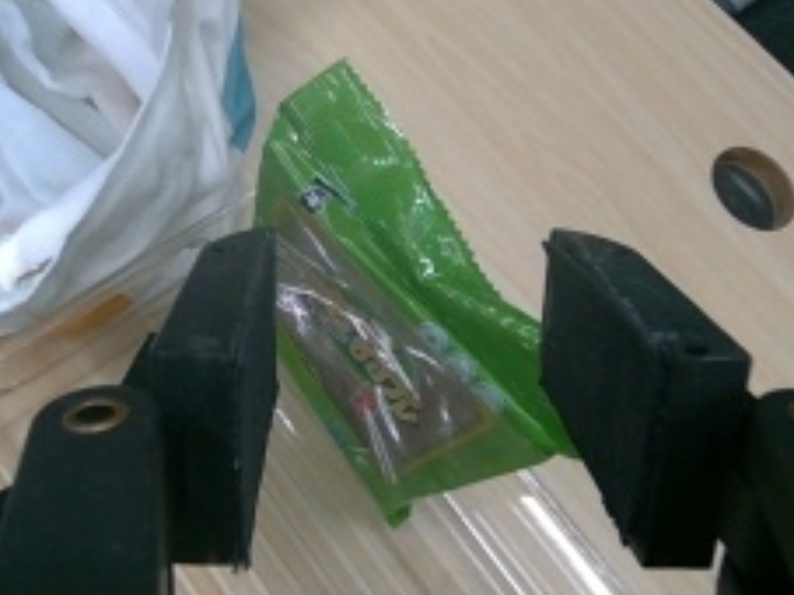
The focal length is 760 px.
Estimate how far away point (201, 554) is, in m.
0.078
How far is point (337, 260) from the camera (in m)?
0.202
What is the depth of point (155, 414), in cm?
7.0
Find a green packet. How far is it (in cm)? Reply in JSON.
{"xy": [403, 344], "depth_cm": 20.3}
